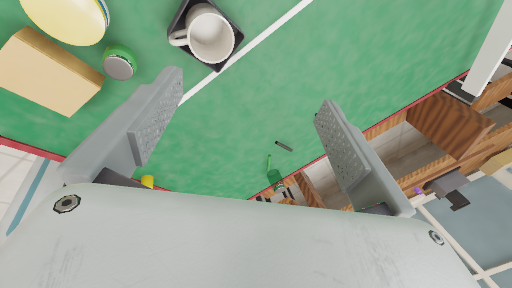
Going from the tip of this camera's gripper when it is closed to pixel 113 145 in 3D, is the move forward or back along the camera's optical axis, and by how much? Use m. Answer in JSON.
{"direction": "back", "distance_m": 0.075}

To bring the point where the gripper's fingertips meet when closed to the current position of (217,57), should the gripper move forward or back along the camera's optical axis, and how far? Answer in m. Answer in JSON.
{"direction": "forward", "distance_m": 0.264}

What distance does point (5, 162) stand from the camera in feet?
4.245

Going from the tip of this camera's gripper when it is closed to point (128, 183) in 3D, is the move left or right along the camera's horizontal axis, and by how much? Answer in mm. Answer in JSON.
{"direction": "left", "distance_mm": 41}

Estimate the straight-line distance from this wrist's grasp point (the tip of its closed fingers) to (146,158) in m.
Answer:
0.085

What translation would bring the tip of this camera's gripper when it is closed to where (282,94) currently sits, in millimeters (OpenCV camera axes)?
(91, -134, 496)

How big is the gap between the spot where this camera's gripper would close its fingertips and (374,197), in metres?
0.098

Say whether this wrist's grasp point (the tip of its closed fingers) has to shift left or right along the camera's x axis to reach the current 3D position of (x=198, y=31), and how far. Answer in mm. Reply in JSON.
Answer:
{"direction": "left", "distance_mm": 128}

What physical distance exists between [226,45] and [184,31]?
0.091 meters

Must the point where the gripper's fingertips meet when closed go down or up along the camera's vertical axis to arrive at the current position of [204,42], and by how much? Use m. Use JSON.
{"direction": "up", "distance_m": 0.203}

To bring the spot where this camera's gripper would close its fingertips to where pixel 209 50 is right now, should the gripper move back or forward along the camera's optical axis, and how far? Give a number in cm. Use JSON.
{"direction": "forward", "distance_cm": 28.7}

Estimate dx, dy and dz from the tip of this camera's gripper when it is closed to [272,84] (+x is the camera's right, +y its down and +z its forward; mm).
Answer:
(53, -154, 454)

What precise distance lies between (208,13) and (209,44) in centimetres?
11.8

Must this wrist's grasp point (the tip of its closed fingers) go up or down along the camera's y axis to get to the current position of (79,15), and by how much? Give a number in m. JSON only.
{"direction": "up", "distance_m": 0.182}

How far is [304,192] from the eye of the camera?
128.3 centimetres

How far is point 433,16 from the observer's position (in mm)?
600

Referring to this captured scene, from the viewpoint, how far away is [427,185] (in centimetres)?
248.7

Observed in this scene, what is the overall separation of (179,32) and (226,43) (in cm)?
9.8

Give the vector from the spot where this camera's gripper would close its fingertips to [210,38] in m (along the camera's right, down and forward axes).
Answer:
(-0.105, -0.212, 0.296)

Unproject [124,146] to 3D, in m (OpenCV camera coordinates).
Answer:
(-0.052, 0.001, 0.075)
